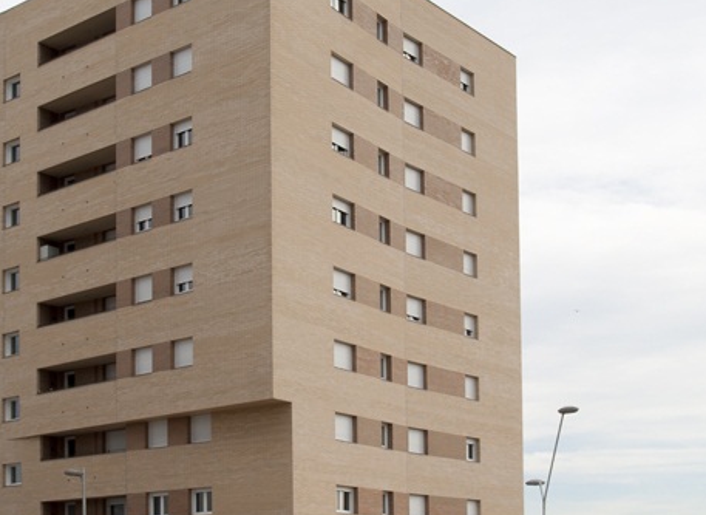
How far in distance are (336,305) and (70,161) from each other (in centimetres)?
1477

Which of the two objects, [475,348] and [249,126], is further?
[475,348]

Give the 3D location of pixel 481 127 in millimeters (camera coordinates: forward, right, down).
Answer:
(70487, 6454, -6544)

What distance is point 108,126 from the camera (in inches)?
2395

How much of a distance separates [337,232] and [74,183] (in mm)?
14099

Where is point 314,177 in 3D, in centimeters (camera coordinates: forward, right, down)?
(5670, -158, -328)

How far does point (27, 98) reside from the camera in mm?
65468

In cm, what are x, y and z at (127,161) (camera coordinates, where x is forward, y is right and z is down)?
(5983, -976, -415)

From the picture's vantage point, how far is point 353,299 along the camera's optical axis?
2300 inches

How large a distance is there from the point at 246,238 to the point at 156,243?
5173 mm

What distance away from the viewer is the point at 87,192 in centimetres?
6114

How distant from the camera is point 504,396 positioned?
228 ft

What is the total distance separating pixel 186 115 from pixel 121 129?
420 cm

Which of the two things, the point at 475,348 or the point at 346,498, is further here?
the point at 475,348

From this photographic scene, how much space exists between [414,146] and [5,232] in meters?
19.8

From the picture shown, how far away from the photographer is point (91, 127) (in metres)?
61.6

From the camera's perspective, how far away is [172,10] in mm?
59220

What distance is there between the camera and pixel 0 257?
65423 mm

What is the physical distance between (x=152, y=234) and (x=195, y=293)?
373cm

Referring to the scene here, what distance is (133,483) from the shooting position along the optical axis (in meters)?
58.3
